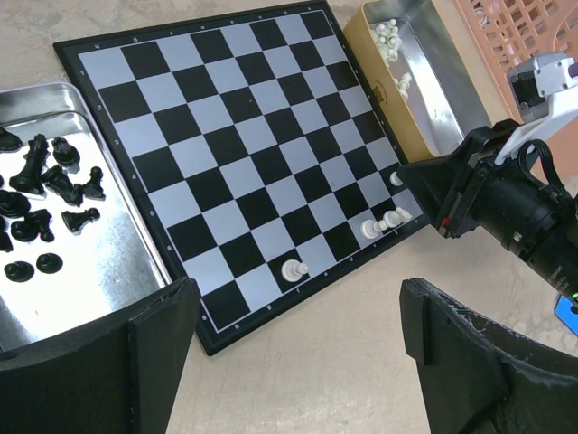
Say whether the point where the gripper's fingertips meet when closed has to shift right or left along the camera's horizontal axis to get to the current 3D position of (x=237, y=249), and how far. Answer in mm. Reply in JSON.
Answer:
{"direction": "left", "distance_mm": 50}

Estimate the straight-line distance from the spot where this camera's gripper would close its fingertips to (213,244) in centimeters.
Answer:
20.1

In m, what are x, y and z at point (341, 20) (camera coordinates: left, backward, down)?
(-0.064, -0.458, -0.233)

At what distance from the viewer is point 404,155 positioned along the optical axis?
433 mm

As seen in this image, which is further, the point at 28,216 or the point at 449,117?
the point at 449,117

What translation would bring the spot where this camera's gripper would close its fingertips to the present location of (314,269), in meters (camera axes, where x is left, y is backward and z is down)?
(-0.019, -0.216, 0.023)

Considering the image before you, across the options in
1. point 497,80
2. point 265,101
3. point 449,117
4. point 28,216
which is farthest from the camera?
point 497,80

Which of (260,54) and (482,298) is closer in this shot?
(260,54)

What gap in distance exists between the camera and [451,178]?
1.078 feet

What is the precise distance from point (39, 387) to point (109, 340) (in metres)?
0.022

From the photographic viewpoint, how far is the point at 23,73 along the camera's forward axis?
0.332m

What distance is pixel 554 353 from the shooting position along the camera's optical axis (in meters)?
0.075

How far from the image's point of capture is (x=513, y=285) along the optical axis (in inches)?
18.49

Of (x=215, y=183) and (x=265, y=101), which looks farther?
(x=265, y=101)

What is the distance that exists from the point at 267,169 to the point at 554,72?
0.238 metres

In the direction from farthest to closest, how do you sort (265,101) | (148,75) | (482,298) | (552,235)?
1. (482,298)
2. (265,101)
3. (148,75)
4. (552,235)

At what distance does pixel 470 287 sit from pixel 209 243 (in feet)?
1.017

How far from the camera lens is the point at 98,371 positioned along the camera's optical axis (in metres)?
0.084

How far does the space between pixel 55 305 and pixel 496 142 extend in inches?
13.91

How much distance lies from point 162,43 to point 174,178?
12.7cm

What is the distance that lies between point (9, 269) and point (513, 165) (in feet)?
1.238

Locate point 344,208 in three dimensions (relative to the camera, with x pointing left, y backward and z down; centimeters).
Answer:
(-5.7, -38.9, -0.9)

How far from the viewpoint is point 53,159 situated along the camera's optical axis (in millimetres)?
318

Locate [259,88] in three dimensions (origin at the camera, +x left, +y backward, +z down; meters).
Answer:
(0.028, -0.384, -0.126)

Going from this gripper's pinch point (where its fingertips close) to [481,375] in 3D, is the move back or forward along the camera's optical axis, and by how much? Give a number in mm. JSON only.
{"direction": "back", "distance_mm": 71}

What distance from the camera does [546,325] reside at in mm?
477

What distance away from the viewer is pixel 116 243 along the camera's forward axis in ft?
1.064
